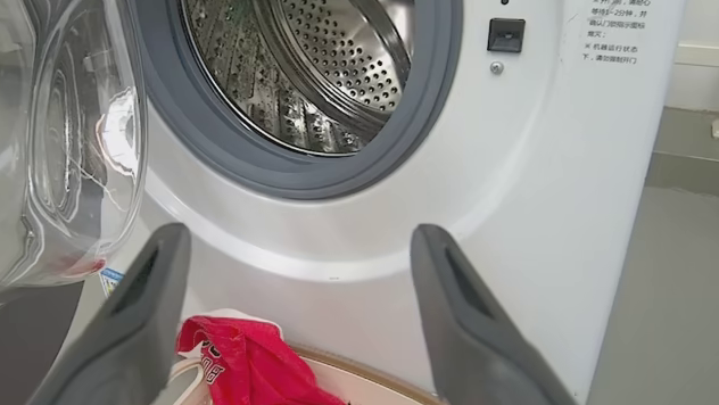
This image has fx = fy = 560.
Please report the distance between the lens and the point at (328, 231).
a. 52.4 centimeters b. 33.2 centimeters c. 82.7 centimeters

a. 52.4 centimeters

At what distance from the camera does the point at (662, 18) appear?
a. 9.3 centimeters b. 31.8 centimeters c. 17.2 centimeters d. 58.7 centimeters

b. 31.8 centimeters

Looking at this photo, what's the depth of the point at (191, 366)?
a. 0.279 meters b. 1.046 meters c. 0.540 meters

c. 0.540 meters

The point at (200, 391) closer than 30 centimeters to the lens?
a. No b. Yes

a. No

